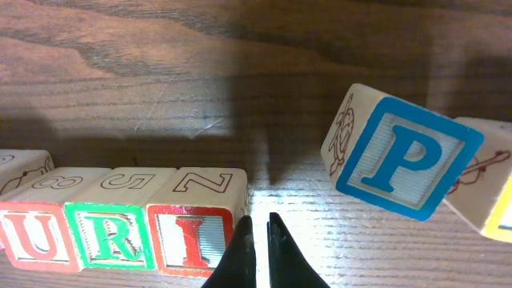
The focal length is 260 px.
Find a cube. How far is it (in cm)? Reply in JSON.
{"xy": [398, 150], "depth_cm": 7.0}
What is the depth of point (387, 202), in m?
0.075
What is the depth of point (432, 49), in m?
0.088
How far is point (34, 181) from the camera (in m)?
0.106
